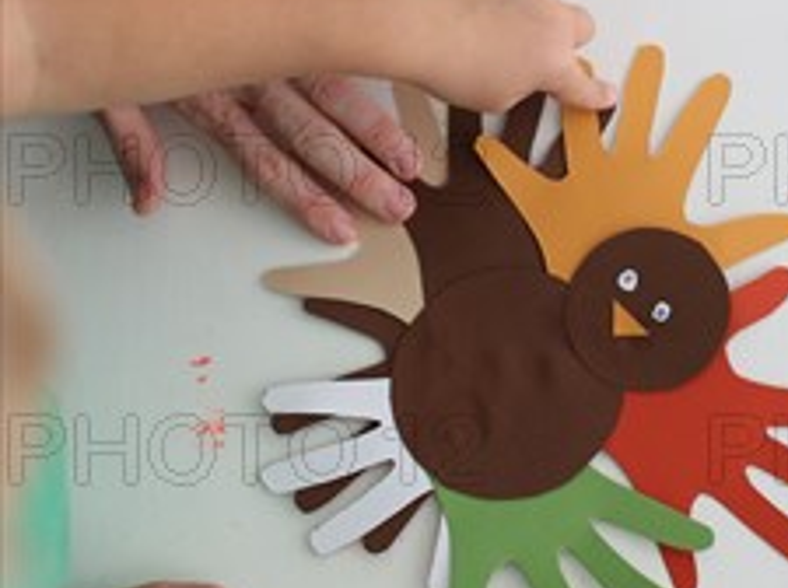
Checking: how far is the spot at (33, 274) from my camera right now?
About 131 cm.
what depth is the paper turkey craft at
About 128 cm.
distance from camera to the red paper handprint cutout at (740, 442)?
About 127 cm.
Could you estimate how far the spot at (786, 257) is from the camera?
About 129 cm.
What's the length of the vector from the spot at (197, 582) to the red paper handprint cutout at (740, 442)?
About 22 cm.
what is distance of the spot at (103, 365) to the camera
About 130 cm.
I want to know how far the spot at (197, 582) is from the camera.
About 127 cm.
